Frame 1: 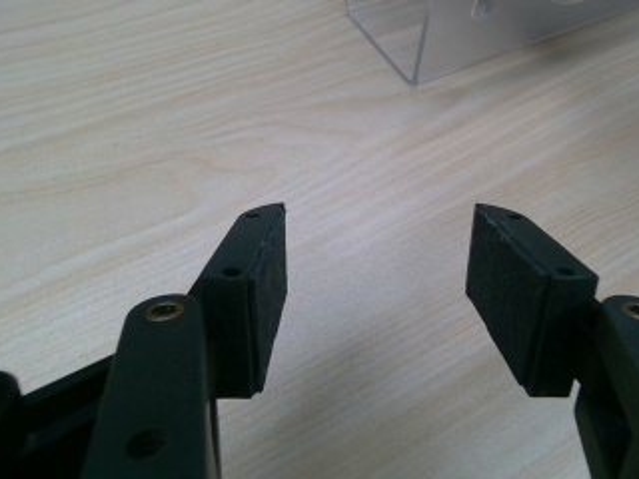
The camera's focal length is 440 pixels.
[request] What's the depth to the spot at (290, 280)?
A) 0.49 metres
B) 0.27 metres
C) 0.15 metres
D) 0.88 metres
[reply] C
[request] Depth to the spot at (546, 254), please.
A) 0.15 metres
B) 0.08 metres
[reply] B
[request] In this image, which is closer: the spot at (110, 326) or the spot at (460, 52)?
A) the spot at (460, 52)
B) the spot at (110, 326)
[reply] B
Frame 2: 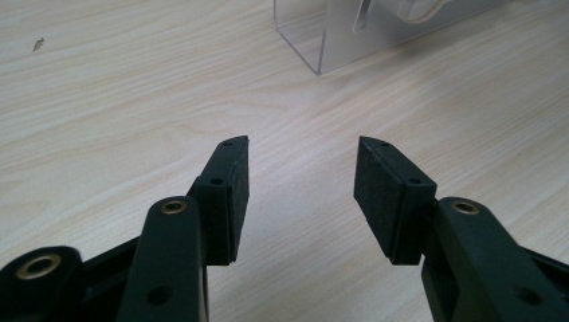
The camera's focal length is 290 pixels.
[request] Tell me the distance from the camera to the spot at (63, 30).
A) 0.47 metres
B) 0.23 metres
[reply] B
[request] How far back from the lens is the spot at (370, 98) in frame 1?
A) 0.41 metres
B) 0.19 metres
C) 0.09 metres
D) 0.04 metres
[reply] B
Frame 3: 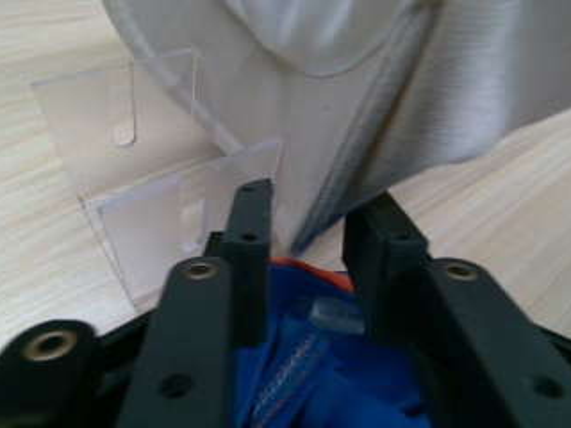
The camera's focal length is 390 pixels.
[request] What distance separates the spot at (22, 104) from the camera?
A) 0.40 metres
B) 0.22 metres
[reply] B
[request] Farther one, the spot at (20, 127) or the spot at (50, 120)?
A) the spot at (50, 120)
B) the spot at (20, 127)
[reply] B
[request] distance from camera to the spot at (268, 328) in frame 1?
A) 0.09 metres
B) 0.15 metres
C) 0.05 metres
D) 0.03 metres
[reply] A
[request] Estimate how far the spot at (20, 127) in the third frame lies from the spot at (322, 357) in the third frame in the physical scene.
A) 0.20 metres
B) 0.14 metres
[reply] A
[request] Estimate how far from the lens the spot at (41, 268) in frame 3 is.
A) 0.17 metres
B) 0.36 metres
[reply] A
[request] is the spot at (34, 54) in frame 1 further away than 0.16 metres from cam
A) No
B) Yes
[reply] B
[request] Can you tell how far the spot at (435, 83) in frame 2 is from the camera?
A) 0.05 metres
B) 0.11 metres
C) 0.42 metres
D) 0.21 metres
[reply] D
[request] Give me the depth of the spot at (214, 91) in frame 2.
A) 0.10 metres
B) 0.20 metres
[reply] B
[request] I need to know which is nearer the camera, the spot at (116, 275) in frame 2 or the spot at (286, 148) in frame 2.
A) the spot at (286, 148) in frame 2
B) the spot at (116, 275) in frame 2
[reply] B
